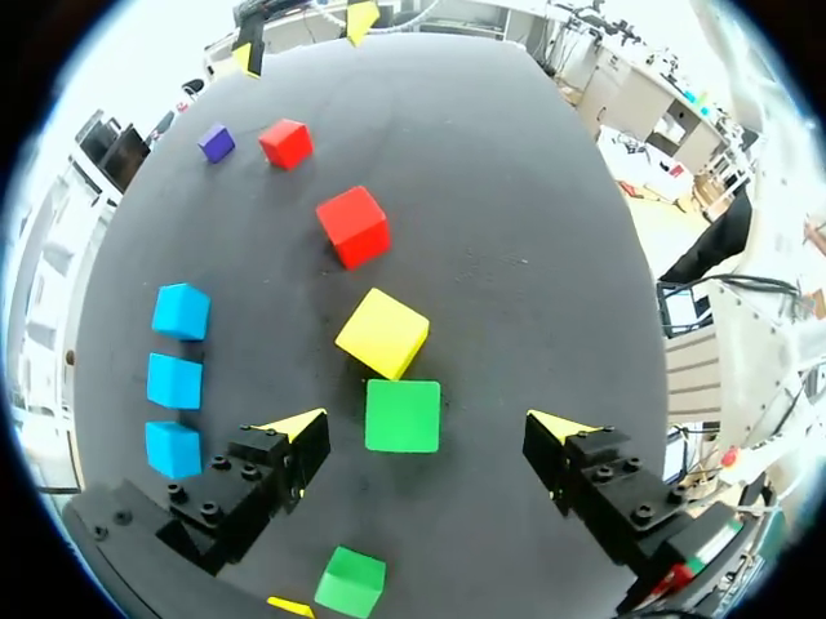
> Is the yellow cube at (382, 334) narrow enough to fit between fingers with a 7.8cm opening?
Yes
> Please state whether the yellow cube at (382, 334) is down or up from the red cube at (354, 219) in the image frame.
down
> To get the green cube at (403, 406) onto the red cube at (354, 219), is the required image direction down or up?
up
